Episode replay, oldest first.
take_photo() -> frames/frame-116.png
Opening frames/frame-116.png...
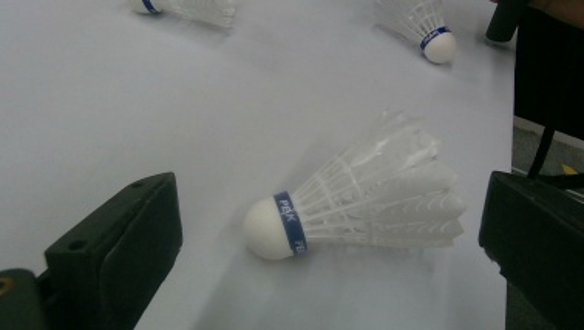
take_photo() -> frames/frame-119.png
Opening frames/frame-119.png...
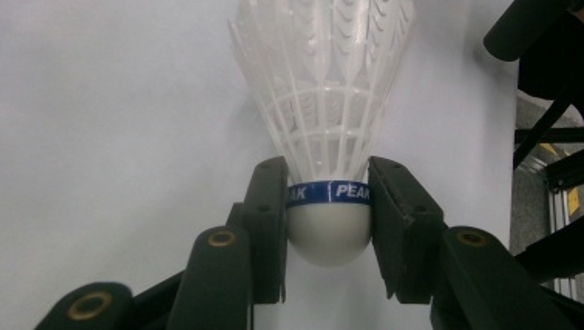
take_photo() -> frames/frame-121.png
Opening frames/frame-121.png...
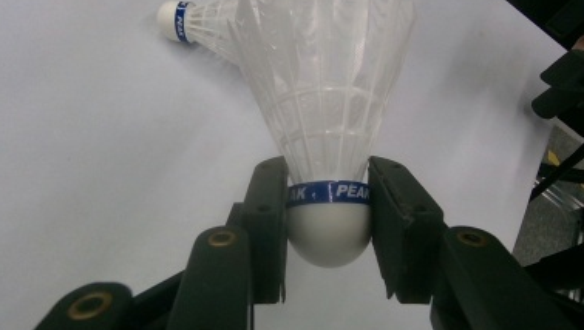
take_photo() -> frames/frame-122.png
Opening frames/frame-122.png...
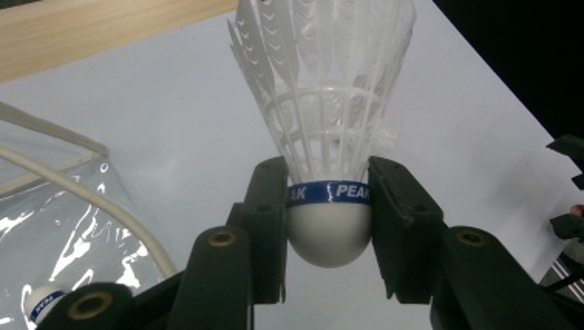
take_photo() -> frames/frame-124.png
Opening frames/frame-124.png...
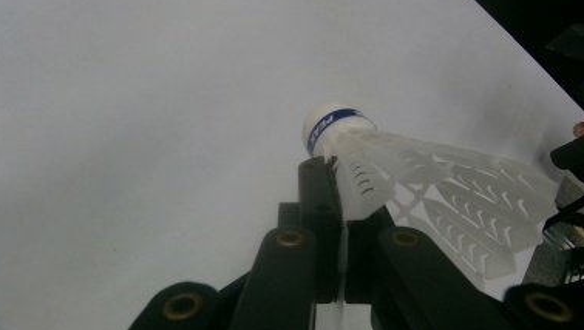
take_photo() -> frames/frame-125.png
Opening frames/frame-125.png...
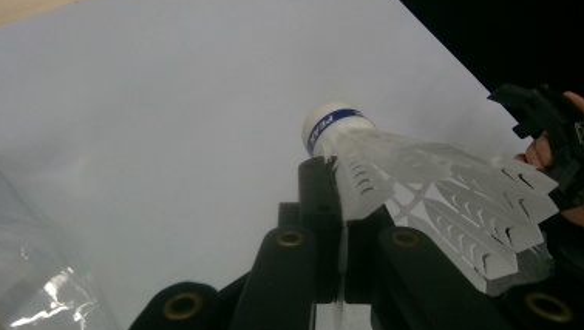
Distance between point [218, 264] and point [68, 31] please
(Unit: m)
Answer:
Around 0.264 m.
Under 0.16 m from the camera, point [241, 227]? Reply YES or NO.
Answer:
NO.
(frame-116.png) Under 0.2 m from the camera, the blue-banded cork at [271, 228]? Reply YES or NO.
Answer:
YES.
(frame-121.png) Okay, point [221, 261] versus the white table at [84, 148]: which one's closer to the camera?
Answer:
Point [221, 261].
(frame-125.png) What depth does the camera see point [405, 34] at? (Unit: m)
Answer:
Around 0.496 m.
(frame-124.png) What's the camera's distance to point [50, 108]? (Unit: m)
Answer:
Around 0.212 m.
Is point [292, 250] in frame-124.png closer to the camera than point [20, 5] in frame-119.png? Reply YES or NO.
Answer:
YES.
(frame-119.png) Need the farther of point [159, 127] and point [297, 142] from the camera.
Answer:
Point [159, 127].
